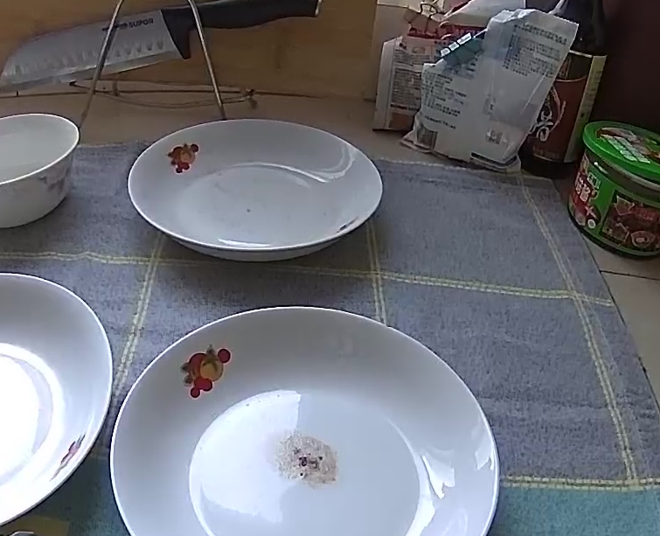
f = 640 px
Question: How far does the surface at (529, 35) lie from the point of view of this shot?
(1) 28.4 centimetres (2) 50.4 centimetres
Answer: (2)

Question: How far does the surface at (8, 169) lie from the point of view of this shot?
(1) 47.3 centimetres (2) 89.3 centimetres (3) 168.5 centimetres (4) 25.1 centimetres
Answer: (1)

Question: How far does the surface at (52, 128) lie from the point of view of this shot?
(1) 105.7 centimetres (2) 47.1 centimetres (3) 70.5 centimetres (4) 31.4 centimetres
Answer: (2)

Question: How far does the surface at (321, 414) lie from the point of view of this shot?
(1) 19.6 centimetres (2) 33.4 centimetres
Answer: (2)

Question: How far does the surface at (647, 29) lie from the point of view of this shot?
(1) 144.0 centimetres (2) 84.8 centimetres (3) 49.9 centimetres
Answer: (3)

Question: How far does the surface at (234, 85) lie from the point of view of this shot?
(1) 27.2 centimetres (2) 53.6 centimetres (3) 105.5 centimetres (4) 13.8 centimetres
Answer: (2)

